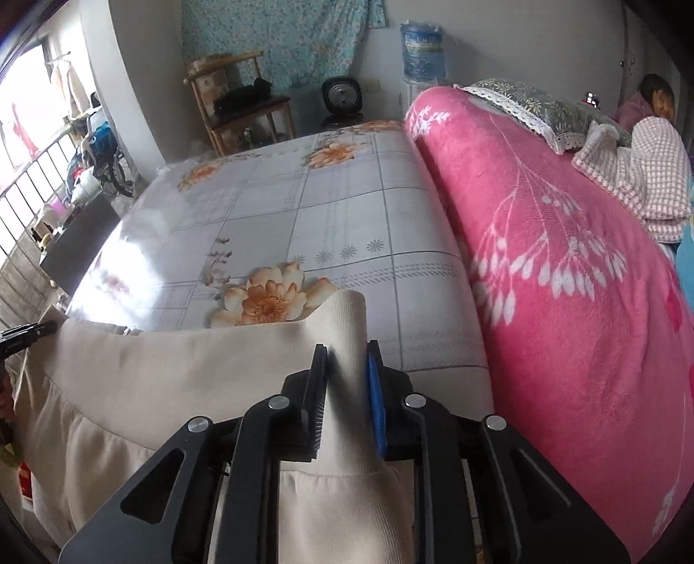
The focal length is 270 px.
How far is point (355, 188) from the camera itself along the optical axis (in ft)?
0.98

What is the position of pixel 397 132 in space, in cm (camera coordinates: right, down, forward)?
(8.9, -25.8, 38.8)

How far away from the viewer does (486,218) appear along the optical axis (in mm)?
227

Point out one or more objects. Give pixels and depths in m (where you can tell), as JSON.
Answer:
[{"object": "garment", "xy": [152, 369]}, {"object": "person", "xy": [632, 113]}, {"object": "pillow", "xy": [533, 108], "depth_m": 0.294}, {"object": "rolled pink blanket", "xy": [564, 260], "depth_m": 0.162}]

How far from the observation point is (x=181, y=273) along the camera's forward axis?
27.1 centimetres

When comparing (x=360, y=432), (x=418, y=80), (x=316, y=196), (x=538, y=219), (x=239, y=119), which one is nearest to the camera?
(x=360, y=432)

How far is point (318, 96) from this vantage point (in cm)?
141.1

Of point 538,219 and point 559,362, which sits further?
point 538,219

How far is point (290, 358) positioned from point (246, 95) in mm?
1389

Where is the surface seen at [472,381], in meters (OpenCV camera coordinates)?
(0.082, 0.060, 0.150)

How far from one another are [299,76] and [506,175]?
170.7 centimetres

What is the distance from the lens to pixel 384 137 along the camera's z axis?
0.38 meters

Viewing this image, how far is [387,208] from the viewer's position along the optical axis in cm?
26.3

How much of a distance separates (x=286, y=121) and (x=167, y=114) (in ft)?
2.82

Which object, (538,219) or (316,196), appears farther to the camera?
(316,196)

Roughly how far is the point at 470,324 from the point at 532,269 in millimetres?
69

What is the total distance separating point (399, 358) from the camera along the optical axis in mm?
167

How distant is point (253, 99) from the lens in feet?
3.42
